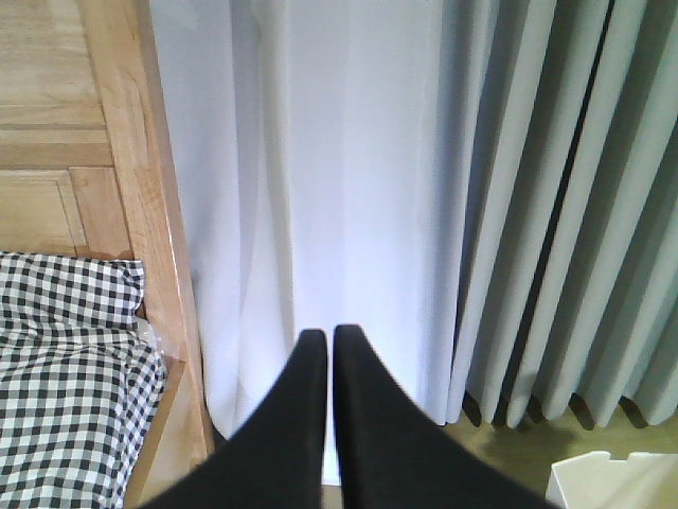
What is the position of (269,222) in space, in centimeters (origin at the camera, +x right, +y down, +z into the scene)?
(-9.5, -1.8, 86.0)

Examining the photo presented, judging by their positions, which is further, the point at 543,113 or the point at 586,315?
the point at 586,315

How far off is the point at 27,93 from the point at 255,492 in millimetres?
751

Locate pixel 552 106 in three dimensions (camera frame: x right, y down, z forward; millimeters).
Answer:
(382, -215, 900)

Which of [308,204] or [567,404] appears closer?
[308,204]

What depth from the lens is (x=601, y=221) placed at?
100.9 centimetres

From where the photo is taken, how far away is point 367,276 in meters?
0.90

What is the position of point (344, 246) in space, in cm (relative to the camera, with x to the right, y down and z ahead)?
(2.9, 2.3, 87.8)

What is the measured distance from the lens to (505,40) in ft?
2.77

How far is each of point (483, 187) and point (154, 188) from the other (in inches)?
22.61

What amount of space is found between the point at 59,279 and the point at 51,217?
0.294 ft

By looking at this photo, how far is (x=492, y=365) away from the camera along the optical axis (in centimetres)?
117.2

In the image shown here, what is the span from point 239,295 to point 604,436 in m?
0.95

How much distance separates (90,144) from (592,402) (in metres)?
1.20

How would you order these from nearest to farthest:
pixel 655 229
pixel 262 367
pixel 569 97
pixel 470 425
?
pixel 569 97, pixel 262 367, pixel 655 229, pixel 470 425

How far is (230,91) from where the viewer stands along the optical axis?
2.681 ft

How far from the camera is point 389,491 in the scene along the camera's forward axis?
6.1 centimetres

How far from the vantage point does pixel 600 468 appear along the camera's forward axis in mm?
664

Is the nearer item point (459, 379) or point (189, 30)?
point (189, 30)

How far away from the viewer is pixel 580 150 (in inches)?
35.32

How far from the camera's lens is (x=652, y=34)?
33.63 inches

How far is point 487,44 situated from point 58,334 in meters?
0.76

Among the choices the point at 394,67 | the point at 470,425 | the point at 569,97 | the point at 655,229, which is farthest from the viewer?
the point at 470,425
